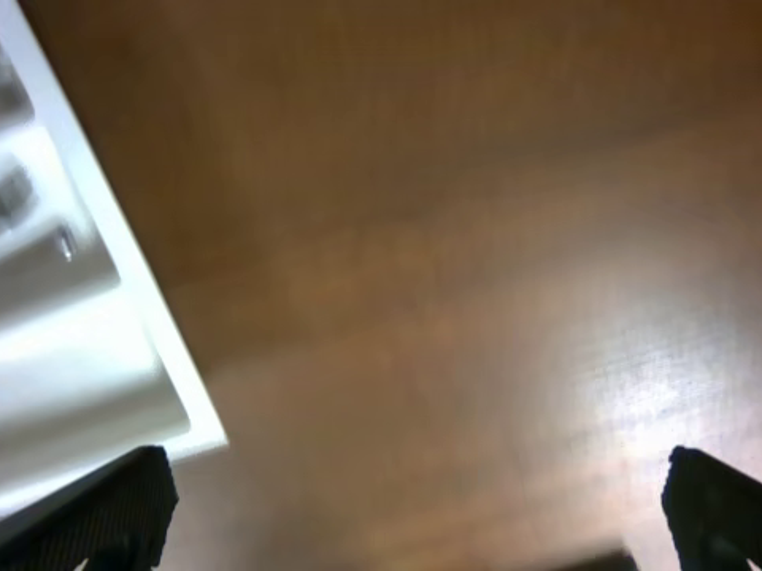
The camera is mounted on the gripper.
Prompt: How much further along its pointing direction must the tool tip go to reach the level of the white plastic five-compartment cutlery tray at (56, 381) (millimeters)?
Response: 235 mm

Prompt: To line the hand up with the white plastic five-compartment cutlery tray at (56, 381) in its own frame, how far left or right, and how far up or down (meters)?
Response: 0.262 m to the left / 0.148 m down

